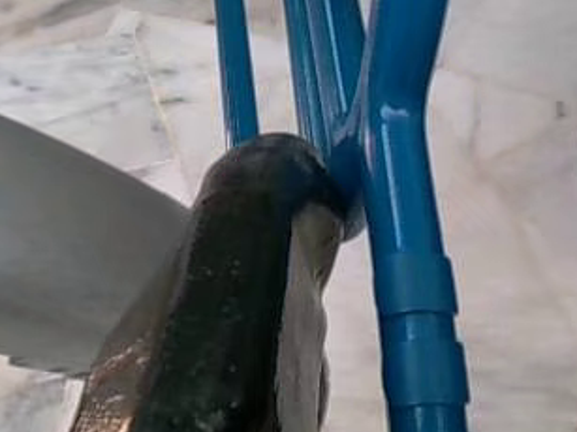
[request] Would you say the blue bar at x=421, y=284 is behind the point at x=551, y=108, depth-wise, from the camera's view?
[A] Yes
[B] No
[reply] B
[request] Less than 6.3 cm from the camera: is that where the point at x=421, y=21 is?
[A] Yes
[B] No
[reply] B
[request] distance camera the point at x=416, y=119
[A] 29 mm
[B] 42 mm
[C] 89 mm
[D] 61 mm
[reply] C
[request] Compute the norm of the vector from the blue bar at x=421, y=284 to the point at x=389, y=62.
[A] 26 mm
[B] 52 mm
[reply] A
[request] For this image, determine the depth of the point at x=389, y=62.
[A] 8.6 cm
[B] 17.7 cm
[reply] A
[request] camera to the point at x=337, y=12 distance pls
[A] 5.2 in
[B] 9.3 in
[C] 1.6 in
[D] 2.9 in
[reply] A
